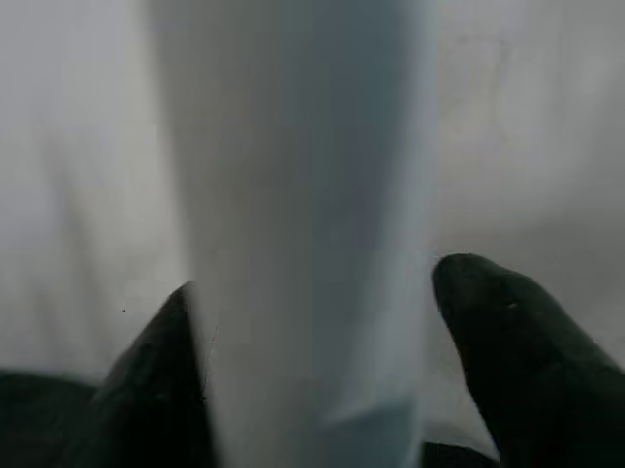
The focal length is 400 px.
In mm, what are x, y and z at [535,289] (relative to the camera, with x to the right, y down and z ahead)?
(41, 10, 72)

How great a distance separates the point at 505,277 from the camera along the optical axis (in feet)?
0.252

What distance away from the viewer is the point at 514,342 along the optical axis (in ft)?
0.218

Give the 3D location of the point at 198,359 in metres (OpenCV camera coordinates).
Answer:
(-0.021, 0.023, 0.072)

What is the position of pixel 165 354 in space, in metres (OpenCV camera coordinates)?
(-0.025, 0.020, 0.066)

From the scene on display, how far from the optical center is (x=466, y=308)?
0.264 feet

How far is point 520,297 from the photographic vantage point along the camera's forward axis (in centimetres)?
7.0

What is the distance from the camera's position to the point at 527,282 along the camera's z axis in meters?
0.075

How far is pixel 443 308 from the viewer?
0.092m

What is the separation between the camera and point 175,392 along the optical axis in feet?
0.215

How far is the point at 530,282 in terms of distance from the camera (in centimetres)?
7.5

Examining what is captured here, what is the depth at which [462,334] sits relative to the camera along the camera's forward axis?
83 millimetres
